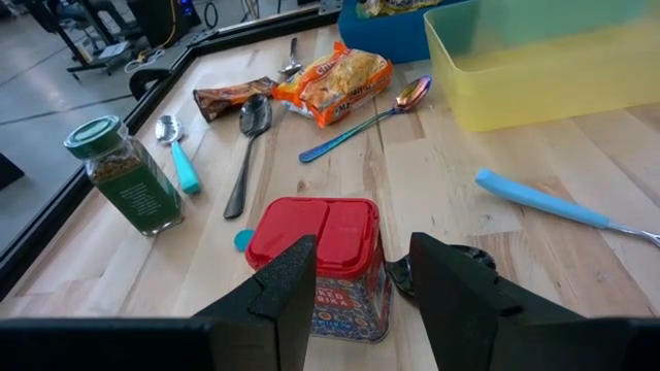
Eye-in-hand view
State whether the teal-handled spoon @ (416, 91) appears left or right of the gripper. Right.
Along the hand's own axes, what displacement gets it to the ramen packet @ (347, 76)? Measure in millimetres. Right by 5 mm, then up by 46 mm, then forward by 308 mm.
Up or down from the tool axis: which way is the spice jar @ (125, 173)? Down.
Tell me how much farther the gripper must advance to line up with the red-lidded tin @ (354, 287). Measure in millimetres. About 36 mm.
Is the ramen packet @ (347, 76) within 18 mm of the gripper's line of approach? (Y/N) N.
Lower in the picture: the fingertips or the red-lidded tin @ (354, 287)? The red-lidded tin @ (354, 287).
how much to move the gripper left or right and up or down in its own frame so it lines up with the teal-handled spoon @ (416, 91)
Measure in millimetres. Right by 82 mm, then up by 31 mm.
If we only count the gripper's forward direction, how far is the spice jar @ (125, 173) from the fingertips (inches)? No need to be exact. About 7 in.
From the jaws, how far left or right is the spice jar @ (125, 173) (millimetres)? Left by 185 mm.
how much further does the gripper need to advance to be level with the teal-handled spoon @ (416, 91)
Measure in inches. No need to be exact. About 11 in.
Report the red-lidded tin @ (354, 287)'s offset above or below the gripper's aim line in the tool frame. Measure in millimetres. Down by 42 mm.
